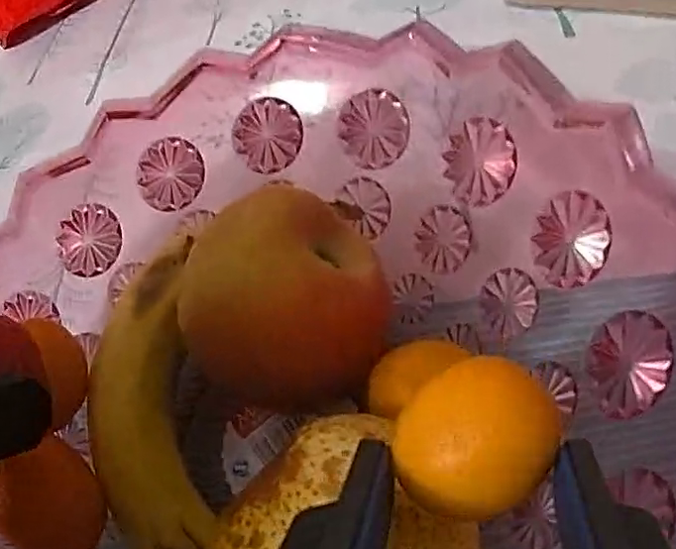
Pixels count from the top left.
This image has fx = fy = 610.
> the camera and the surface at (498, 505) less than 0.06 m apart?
no
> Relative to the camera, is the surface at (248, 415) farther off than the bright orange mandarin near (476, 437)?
yes
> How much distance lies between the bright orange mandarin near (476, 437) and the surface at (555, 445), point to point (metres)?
0.017 m
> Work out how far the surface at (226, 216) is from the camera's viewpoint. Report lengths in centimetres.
18.2 cm
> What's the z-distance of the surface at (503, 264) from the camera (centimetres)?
19.1 cm
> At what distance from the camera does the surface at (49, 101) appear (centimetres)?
40.1 cm
